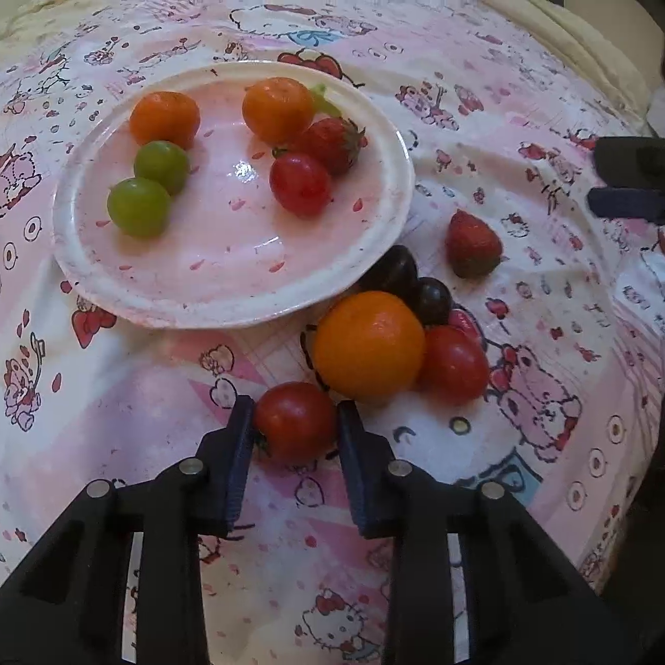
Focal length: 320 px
(1) Which side edge of the image, left or right, would the strawberry near (472, 245) reach first if pushed sideways along the shortest route out?
Solution: Right
(2) Suppose the cloth near (36, 410) gets nudged to the right in the picture; would it end up more centred?
Solution: Yes
(3) Which side edge, left or right, would the strawberry near (472, 245) leave the frame through if it took the longest horizontal path out?
Solution: Left
